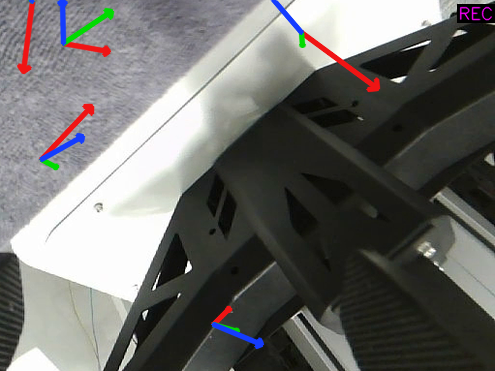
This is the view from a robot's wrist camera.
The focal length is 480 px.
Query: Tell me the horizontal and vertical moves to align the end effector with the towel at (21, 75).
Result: The move is 4.5 centimeters left and 4.7 centimeters up.
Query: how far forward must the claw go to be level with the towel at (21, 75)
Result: Approx. 3.5 centimeters.
